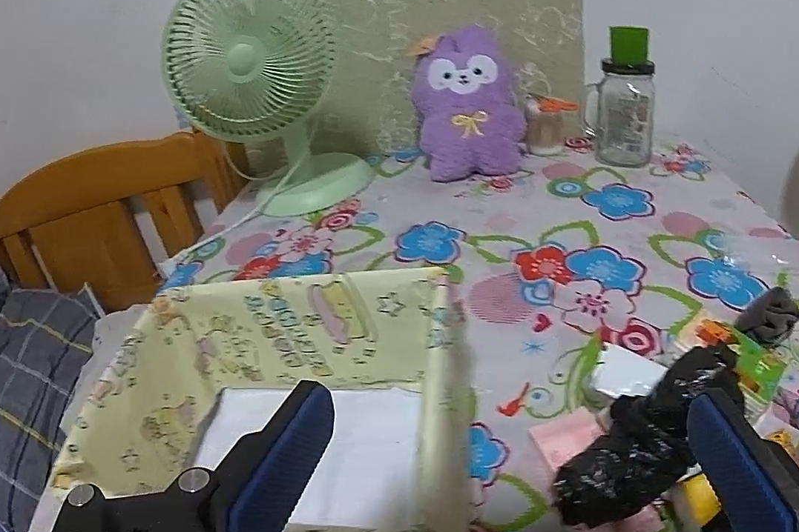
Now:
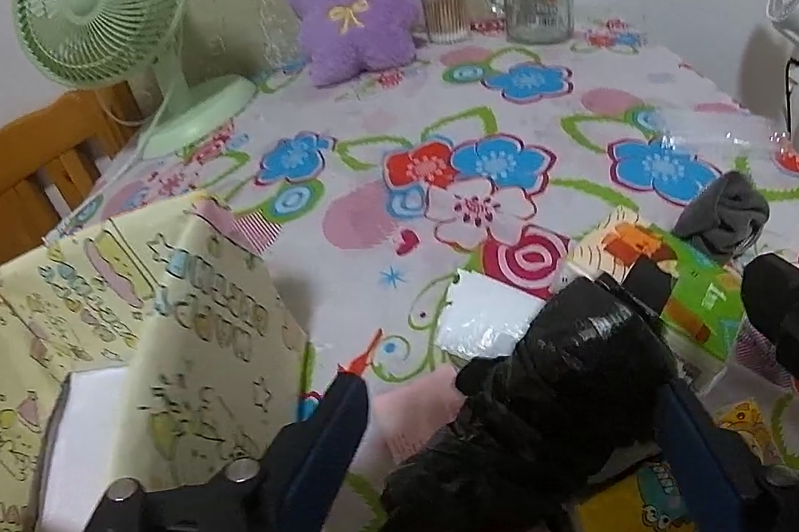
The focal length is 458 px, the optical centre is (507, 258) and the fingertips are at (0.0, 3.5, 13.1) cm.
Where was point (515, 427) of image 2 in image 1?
[657, 436]
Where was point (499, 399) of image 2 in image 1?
[646, 417]
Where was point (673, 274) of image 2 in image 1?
[738, 352]
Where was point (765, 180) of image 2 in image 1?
out of view
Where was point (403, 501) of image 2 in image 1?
[574, 486]
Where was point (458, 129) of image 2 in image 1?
[567, 237]
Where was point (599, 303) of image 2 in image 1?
[709, 360]
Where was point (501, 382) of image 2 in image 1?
[645, 408]
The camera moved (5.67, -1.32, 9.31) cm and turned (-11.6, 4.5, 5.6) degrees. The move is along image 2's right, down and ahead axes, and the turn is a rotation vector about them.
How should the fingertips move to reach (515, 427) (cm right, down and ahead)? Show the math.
In image 1: (657, 436)
Lens distortion: too large to triangulate
Depth ≈ 12.5 cm
Right of the camera ≈ 0.2 cm
Down from the camera ≈ 4.9 cm
Offset = (right, down, depth) - fingertips = (0.2, 4.9, 12.5) - (0.0, 3.5, 13.1) = (0.2, 1.4, -0.6) cm
Between the fingers? maybe
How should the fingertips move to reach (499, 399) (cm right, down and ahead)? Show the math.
In image 1: (646, 417)
Lens distortion: too large to triangulate
Depth ≈ 12.8 cm
Right of the camera ≈ -0.2 cm
Down from the camera ≈ 4.1 cm
Offset = (right, down, depth) - fingertips = (-0.2, 4.1, 12.8) - (0.0, 3.5, 13.1) = (-0.2, 0.6, -0.3) cm
Between the fingers? yes
